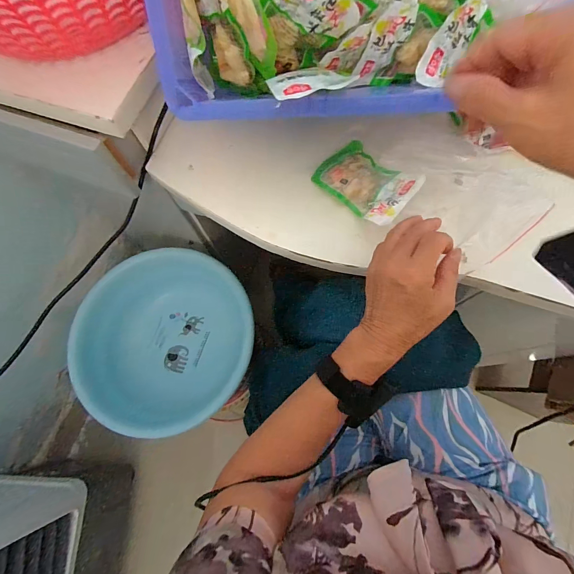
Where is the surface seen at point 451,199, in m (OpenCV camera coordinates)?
(0.183, -0.097, 0.350)

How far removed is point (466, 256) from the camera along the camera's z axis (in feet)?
1.24

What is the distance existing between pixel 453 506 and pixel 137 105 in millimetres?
505

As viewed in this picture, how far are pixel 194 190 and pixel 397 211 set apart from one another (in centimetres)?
26.4

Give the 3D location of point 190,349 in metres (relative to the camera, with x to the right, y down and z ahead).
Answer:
(-0.225, 0.146, 0.732)

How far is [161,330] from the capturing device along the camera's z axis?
74.6 cm

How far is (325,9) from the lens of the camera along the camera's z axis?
27.7 cm

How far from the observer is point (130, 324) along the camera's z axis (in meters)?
0.71

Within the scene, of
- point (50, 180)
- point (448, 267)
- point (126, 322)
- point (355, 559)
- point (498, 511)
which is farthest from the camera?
point (126, 322)

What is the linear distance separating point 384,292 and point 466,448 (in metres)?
0.26

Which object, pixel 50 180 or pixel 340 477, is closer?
pixel 340 477

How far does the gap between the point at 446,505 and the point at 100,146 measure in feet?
1.66

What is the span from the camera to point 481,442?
40.3 cm

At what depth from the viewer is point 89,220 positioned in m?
0.75

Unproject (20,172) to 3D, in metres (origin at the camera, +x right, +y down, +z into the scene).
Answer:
(-0.448, -0.192, 0.530)

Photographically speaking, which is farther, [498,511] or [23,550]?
[23,550]

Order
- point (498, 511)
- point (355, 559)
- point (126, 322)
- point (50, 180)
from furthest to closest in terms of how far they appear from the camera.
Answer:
point (126, 322) → point (50, 180) → point (498, 511) → point (355, 559)

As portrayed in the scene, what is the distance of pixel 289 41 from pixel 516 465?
54.8 centimetres

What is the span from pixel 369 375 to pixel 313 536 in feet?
0.48

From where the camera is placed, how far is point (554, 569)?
0.650ft

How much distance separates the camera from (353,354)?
316 millimetres

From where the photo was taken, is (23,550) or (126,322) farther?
(126,322)

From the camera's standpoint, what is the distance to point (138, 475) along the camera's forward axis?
0.87 metres
